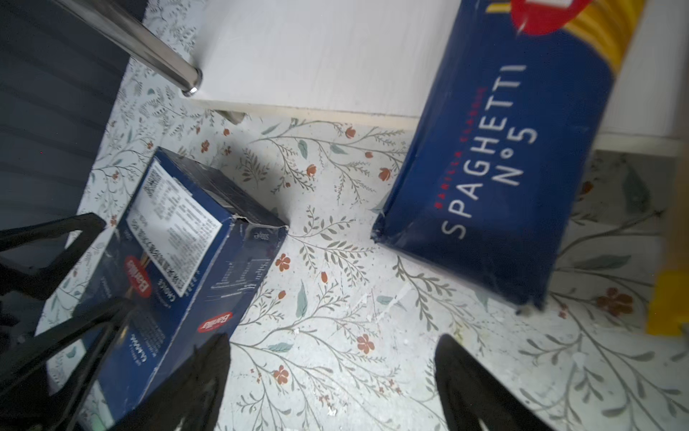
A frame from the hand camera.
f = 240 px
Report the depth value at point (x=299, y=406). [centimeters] about 21.3 centimeters
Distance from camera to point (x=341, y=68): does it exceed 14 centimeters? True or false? true
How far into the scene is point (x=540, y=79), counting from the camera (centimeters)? about 9.2 centimeters
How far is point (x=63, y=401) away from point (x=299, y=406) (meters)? about 0.157 meters
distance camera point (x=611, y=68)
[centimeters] about 8.5 centimeters
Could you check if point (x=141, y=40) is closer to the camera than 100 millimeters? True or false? false
